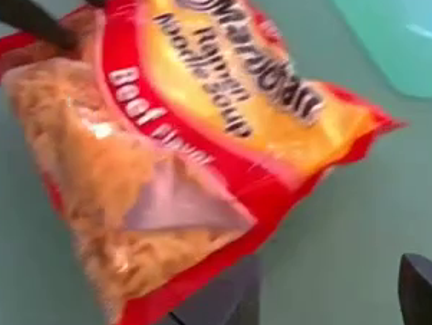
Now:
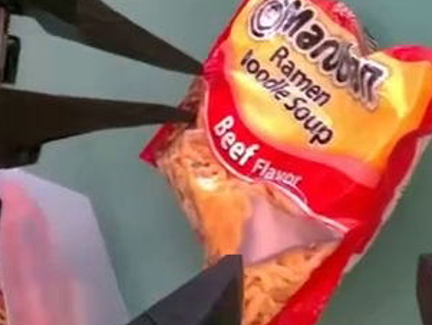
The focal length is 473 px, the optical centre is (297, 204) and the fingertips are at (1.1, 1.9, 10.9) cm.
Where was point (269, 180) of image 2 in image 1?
[174, 151]
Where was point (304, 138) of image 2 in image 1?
[220, 124]
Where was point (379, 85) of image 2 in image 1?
[317, 110]
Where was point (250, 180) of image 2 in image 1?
[151, 143]
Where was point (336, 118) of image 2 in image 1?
[258, 119]
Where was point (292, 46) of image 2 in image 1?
[220, 33]
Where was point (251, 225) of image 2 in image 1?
[150, 190]
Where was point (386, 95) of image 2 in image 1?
[321, 121]
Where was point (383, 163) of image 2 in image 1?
[309, 176]
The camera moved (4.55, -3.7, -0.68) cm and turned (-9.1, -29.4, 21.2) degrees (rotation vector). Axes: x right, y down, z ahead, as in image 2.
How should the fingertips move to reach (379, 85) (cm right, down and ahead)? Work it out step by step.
In image 1: (317, 110)
Lens distortion: small
Corrected for the turn = (317, 110) rotated by (9.1, 29.4, -21.2) degrees = (529, -45)
Shift in x = 529 - 379 = 150 px
Pixels from centre = 529 - 297 = 232 px
Depth = (focal length · move right - pixels from centre · move ahead) / shift = (473 · 4.55 - 232 · (-0.68)) / 150 = (2152.15 - (-157.76)) / 150 = 2309.91 / 150 = 15.4 cm
Right of the camera = (x - centre x) · depth / focal length = (379 - 297) · 15.4 / 473 = 2.7 cm
Down from the camera = (y - centre y) · depth / focal length = (85 - 204) · 15.4 / 473 = -3.9 cm
Offset = (right, down, depth) - fingertips = (2.7, -3.9, 15.4) - (1.1, 1.9, 10.9) = (1.6, -5.8, 4.5) cm
Would closing now pinch that exact spot? no
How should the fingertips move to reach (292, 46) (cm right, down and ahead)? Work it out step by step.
In image 1: (220, 33)
Lens distortion: small
Corrected for the turn = (220, 33) rotated by (9.1, 29.4, -21.2) degrees = (389, -64)
Shift in y = -64 - 46 = -110 px
Pixels from centre = -64 - 204 = -268 px
Depth = (focal length · move down - pixels from centre · move ahead) / shift = (473 · (-3.7) - (-268) · (-0.68)) / (-110) = (-1750.1 - 182.24) / (-110) = -1932.34 / (-110) = 17.6 cm
Right of the camera = (x - centre x) · depth / focal length = (292 - 297) · 17.6 / 473 = -0.2 cm
Down from the camera = (y - centre y) · depth / focal length = (46 - 204) · 17.6 / 473 = -5.9 cm
Offset = (right, down, depth) - fingertips = (-0.2, -5.9, 17.6) - (1.1, 1.9, 10.9) = (-1.3, -7.8, 6.7) cm
Would closing now pinch that exact spot? no
